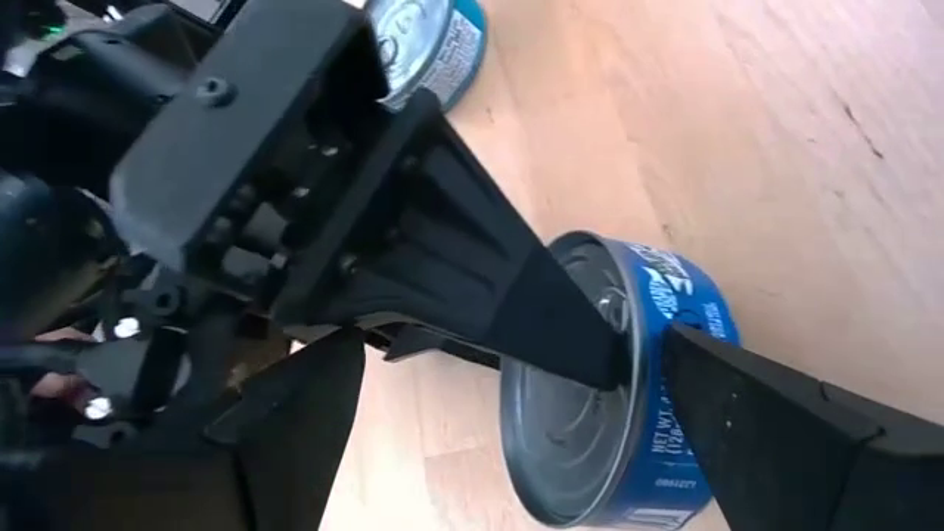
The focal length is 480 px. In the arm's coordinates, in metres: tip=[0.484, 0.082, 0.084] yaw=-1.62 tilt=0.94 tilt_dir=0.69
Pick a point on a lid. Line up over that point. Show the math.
Lid: at (565, 419)
Where the gripper would land: (517, 346)
Offset right in the image ≈ -0.011 m (measured parallel to the ground, though from here the point appears right of the landing spot)
Offset up in the image ≈ -0.018 m
Image right, in the arm's axes = (cos(yaw), sin(yaw)) = (cos(-1.62), sin(-1.62)) = (-0.049, -0.999)
Image up, in the arm's axes = (-sin(yaw), cos(yaw)) = (0.999, -0.049)
Move = offset right × image right + offset up × image up = -0.011 × (-0.049, -0.999) + (-0.018) × (0.999, -0.049) = (-0.017, 0.012) m
New position = tip + move = (0.484, 0.082) + (-0.017, 0.012) = (0.467, 0.094) m
Length of the move = √((-0.017)² + 0.012²) = 0.021 m
Lined up before moving (within 0.02 m)? 0.021 ≥ 0.02, so no
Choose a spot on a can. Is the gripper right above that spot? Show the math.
Can: at (601, 463)
Where the gripper would land: (517, 346)
Offset right in the image ≈ 0.003 m
Offset up in the image ≈ -0.028 m
Image right, in the arm's axes = (cos(yaw), sin(yaw)) = (cos(-1.62), sin(-1.62)) = (-0.049, -0.999)
Image up, in the arm's axes = (-sin(yaw), cos(yaw)) = (0.999, -0.049)
Move = offset right × image right + offset up × image up = 0.003 × (-0.049, -0.999) + (-0.028) × (0.999, -0.049) = (-0.028, -0.002) m
New position = tip + move = (0.484, 0.082) + (-0.028, -0.002) = (0.456, 0.080) m
Length of the move = √((-0.028)² + (-0.002)²) = 0.028 m
Lined up (within 0.02 m)? 0.028 ≥ 0.02, so no
